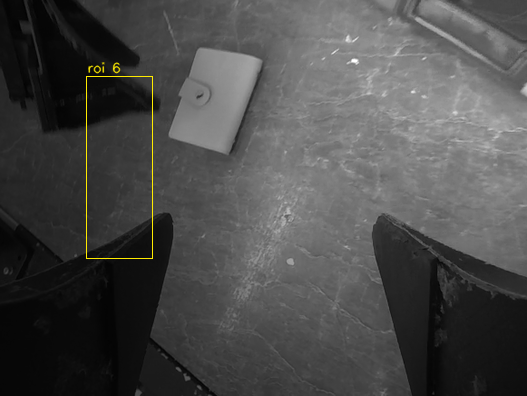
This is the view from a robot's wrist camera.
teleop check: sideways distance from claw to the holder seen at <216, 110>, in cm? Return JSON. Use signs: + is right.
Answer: {"right_cm": -5.7}
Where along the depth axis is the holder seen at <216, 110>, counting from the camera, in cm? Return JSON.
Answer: {"answer_cm": 36.8}
